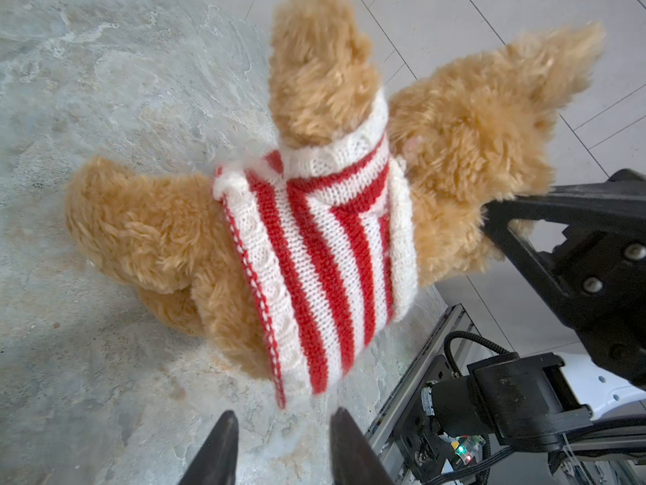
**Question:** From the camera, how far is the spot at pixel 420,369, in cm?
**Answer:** 44.8 centimeters.

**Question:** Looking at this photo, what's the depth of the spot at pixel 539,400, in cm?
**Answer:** 32.0 centimeters.

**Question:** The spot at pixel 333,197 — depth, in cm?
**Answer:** 11.2 centimeters.

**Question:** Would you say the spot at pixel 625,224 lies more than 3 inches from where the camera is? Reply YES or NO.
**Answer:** YES.

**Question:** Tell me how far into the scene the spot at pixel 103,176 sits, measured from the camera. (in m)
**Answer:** 0.127 meters.

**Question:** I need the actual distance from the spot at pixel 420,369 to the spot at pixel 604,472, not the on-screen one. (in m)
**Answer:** 0.725 meters.

